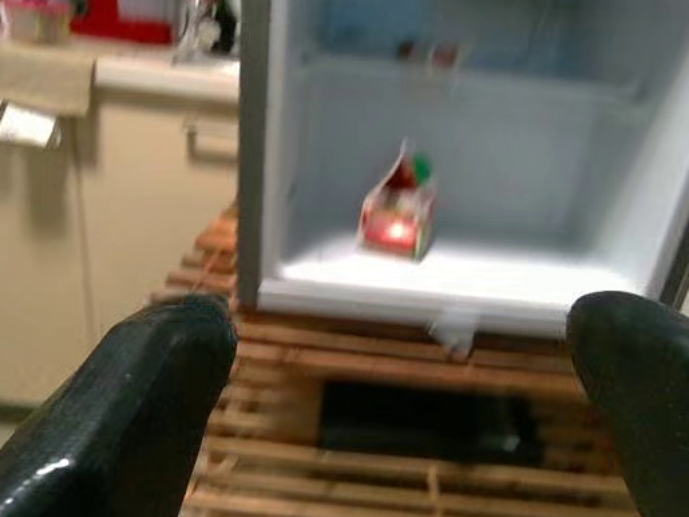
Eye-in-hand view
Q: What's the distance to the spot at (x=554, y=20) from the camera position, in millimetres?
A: 703 mm
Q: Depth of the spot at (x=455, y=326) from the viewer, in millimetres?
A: 509 mm
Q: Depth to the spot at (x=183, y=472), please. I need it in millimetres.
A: 82 mm
